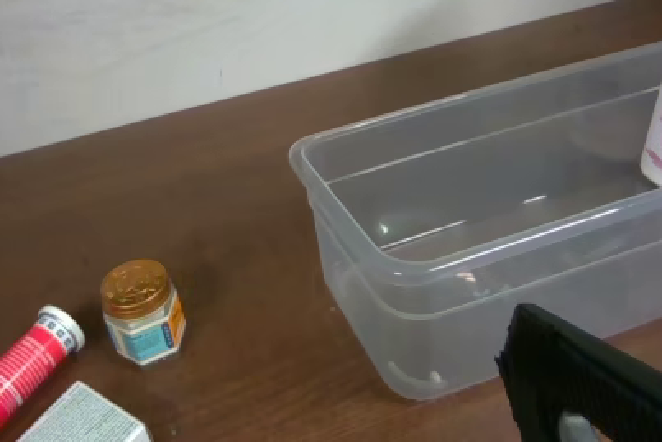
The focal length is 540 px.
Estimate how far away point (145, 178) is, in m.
0.512
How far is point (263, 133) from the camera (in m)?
0.556
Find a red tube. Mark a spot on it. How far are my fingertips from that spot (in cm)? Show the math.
Where the fingertips would meet: at (246, 336), depth ≈ 9.5 cm
Red tube: at (55, 337), depth ≈ 30.8 cm
Forward = object depth − fingertip depth = 30.8 − 9.5 = 21.3 cm
Right of the fingertips ≈ -11.3 cm
Down from the fingertips ≈ 7.6 cm
Total distance = √(forward² + right² + down²) = √(21.3² + (-11.3)² + 7.6²) = 25.3 cm
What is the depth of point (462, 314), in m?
0.237
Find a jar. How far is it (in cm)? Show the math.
Position in the image: (138, 293)
Edges: (123, 263), (161, 359)
Apparent size = √((161 − 123)² + (359 − 263)²) = 103 px
True size ≈ 6.0 cm
Distance = focal length × true size / apparent size = 540 × 6.0 / 103 = 31.5 cm
